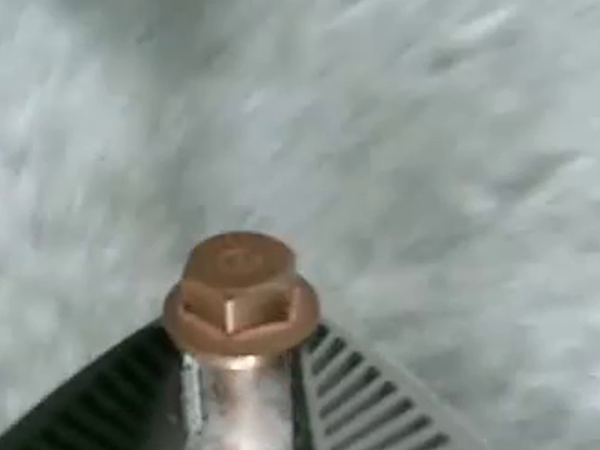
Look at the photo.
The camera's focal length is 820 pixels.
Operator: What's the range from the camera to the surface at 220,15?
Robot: 15.1 centimeters
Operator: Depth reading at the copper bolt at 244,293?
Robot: 11.3 centimeters
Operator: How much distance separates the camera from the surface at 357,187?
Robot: 16.8 centimeters
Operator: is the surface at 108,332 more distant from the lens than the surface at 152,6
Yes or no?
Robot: yes
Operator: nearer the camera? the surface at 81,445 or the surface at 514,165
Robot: the surface at 81,445
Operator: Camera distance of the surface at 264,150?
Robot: 16.3 centimeters
